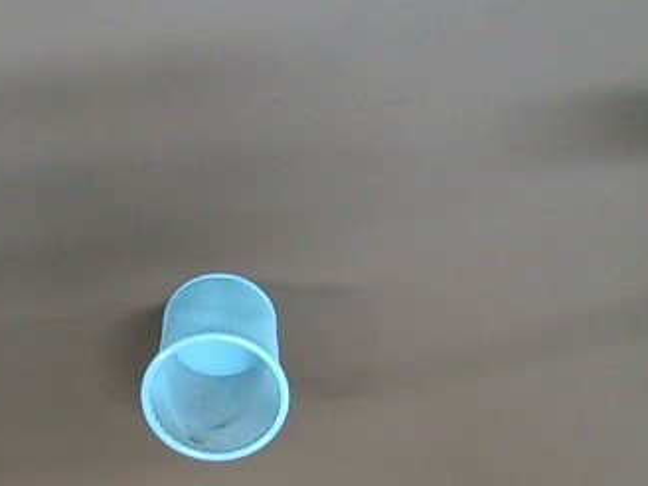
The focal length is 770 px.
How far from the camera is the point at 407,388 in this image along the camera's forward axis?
1.908ft

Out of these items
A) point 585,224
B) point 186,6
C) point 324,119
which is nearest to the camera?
point 186,6

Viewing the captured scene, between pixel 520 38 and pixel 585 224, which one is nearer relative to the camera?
pixel 520 38

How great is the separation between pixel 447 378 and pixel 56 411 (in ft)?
0.97

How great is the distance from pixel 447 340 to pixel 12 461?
13.62 inches

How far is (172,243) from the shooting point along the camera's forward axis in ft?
1.72

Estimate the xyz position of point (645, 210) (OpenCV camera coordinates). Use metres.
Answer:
(0.216, -0.022, 0.549)

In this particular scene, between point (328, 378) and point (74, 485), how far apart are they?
22.0 cm

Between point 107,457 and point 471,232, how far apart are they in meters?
0.32

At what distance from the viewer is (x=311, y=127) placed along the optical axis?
50.6cm

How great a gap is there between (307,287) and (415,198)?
0.320 feet

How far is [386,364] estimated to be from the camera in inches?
22.54

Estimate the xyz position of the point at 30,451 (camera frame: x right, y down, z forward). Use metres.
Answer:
(-0.228, 0.163, 0.572)

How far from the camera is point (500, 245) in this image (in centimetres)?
54.8

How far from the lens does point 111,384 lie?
558 mm

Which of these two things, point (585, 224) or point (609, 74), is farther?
point (585, 224)

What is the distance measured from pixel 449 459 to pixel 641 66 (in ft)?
1.03

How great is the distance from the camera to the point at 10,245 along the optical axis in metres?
0.51

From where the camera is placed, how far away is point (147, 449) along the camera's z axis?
0.58 meters

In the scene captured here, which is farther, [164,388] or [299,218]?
[299,218]

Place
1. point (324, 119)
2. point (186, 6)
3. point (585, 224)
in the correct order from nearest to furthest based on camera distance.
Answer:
point (186, 6) < point (324, 119) < point (585, 224)

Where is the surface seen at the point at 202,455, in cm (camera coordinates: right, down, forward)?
(-7.7, 13.4, 47.9)

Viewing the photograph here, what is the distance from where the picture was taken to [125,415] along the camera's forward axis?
0.57 metres
